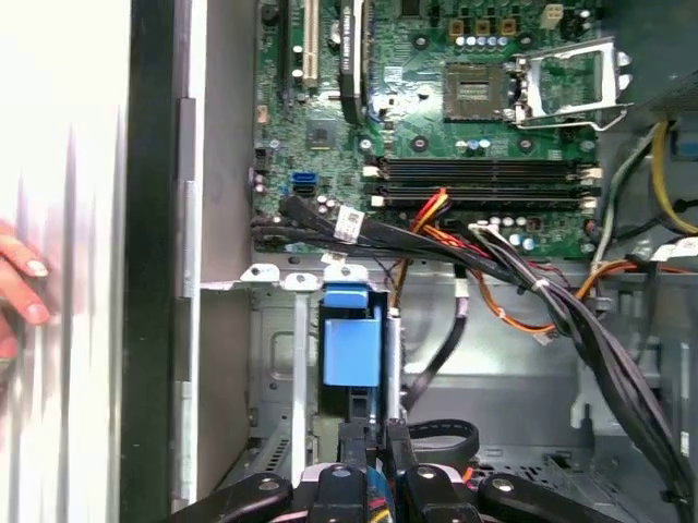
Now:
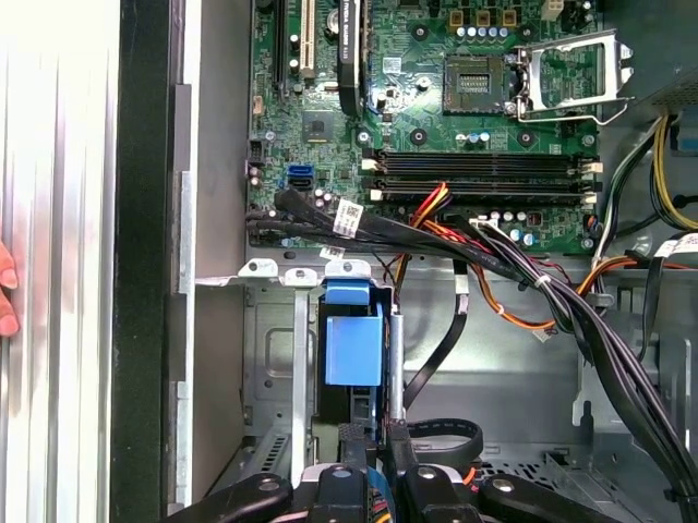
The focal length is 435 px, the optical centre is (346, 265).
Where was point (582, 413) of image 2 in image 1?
[583, 416]
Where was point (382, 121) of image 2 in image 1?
[383, 129]
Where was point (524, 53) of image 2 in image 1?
[522, 61]
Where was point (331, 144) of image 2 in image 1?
[333, 151]
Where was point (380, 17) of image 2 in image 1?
[381, 28]
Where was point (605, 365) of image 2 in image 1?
[601, 368]
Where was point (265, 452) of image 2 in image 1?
[270, 453]
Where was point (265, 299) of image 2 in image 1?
[270, 303]
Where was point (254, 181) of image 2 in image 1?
[259, 188]
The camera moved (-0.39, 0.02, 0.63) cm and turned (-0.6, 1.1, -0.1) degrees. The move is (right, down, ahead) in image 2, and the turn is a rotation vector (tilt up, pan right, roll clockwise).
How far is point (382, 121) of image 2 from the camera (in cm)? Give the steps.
Match in image 1: (383, 129)
Lens distortion: small
Corrected for the turn = (383, 129) rotated by (0.6, -1.1, 0.1) degrees = (375, 124)
Shift in x = 375 - 382 = -7 px, too small to triangulate
Estimated depth ≈ 30.5 cm
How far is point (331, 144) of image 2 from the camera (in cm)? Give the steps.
Match in image 1: (333, 151)
Lens distortion: small
Corrected for the turn = (333, 151) rotated by (0.6, -1.1, 0.1) degrees = (325, 146)
Shift in x = 325 - 331 = -6 px, too small to triangulate
Estimated depth ≈ 30.6 cm
